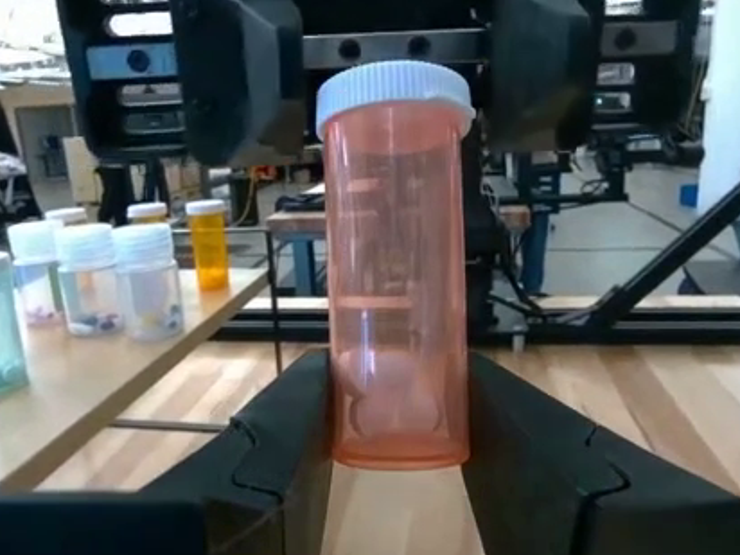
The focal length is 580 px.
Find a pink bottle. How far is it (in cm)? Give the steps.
Position in the image: (396, 273)
Edge pixels: (396, 61), (396, 469)
Apparent size = 469 − 61 = 408 px
True size ≈ 6.7 cm
Distance = focal length × true size ÷ apparent size = 580 × 6.7 ÷ 408 = 9.5 cm
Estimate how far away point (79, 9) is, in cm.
15.7
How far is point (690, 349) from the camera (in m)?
0.621
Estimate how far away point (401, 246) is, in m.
0.095
